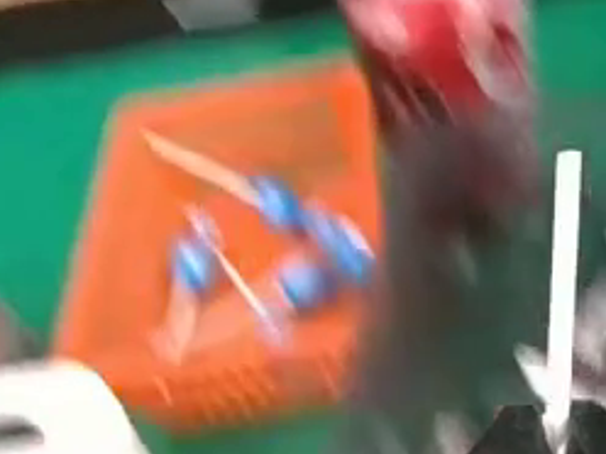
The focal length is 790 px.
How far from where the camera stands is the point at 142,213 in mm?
358

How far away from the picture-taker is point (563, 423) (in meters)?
0.091

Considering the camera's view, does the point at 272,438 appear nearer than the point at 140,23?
Yes

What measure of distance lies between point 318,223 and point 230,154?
5.6cm

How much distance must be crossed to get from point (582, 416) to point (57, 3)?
568 millimetres

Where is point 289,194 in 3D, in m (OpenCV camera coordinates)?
(-0.005, -0.015, 0.375)

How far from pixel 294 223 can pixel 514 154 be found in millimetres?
115

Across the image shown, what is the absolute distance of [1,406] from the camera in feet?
0.819

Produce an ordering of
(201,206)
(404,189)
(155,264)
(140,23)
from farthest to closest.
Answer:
(140,23) > (201,206) > (155,264) > (404,189)

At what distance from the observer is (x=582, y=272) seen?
0.963ft

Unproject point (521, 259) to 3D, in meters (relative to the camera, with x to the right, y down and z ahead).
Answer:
(0.091, 0.013, 0.321)

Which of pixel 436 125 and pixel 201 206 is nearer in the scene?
pixel 436 125

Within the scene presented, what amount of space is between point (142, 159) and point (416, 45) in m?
0.151

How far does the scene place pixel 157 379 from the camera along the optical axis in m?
0.281

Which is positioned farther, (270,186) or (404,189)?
(270,186)

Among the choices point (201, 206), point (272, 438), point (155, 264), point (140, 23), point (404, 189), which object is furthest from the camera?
point (140, 23)

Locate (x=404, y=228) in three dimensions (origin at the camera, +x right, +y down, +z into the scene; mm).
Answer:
(34, 1, 264)

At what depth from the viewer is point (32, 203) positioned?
45.0cm

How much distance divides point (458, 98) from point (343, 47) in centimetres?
20.2

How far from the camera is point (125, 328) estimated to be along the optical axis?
32.0 cm

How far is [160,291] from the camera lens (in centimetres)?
35.1

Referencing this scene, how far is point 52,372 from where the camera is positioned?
24.4cm

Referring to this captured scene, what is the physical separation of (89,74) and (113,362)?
0.919 ft
